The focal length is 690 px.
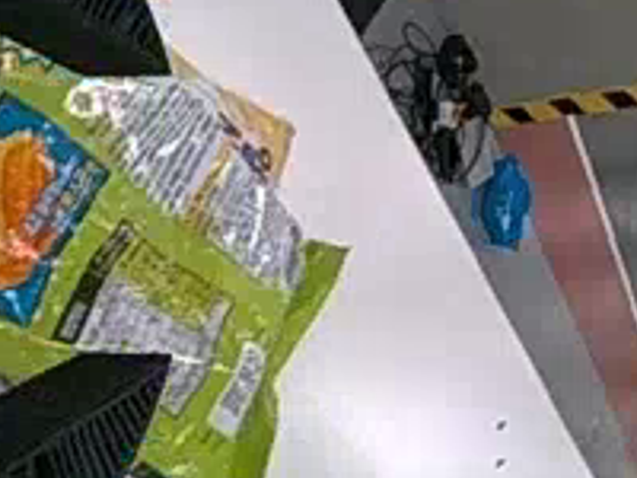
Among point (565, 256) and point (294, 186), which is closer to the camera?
point (294, 186)

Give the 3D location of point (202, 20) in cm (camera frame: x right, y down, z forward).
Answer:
(-7.4, -14.2, 45.5)

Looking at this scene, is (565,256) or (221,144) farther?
(565,256)

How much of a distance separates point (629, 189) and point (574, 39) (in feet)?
9.502

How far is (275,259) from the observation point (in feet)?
1.390

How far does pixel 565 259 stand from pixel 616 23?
176.6 centimetres

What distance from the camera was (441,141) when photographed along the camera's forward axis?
7.058 ft

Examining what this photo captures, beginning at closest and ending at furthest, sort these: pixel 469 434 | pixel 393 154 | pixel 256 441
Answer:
1. pixel 256 441
2. pixel 393 154
3. pixel 469 434

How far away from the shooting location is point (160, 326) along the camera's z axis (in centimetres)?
35.5

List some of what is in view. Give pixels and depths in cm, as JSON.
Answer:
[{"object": "green bag", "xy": [7, 215], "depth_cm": 30.1}]

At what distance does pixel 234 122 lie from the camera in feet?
1.335

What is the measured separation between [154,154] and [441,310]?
414 mm

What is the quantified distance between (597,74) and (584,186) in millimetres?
1773

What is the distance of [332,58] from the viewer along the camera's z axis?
1.849ft

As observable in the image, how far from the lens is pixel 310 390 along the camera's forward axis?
0.535m

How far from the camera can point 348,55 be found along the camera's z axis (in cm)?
58.2

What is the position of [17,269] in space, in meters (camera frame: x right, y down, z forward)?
(-0.123, 0.012, 0.302)

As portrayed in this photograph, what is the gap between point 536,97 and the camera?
2382mm
